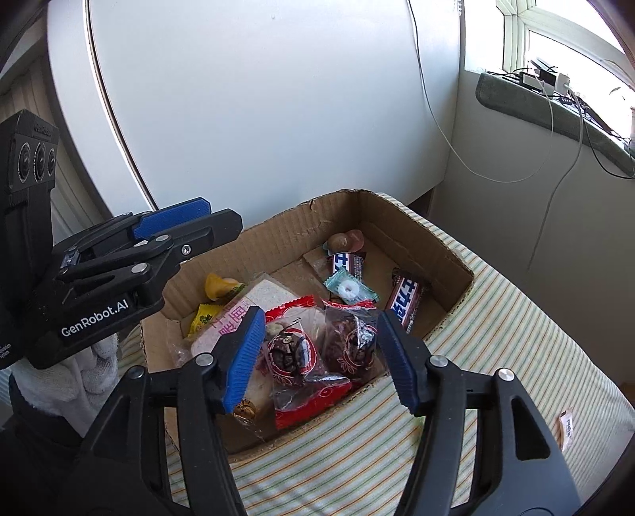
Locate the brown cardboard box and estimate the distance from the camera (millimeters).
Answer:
(278, 234), 245 millimeters

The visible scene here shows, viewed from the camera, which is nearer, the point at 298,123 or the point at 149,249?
the point at 149,249

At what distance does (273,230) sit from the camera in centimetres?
24.0

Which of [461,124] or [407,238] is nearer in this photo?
[407,238]

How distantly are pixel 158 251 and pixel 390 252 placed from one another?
0.225 metres

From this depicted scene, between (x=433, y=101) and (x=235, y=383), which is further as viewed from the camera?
(x=433, y=101)

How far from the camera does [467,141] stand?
45.9cm

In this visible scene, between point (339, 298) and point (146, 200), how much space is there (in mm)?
202

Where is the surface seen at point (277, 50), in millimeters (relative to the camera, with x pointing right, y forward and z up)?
(-41, 181, 200)

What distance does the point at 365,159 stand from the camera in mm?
356

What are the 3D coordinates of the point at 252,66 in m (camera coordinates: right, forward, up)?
(-0.063, 0.179, 0.176)

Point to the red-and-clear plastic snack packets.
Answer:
[314,349]

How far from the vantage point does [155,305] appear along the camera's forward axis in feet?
0.237

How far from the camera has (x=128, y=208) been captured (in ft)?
0.571

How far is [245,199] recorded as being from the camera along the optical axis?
0.266m

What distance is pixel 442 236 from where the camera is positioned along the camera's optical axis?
27.7 cm

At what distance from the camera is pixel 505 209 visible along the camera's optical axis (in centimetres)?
45.2

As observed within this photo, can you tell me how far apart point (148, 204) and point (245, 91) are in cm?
14.2

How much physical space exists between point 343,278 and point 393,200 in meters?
0.176
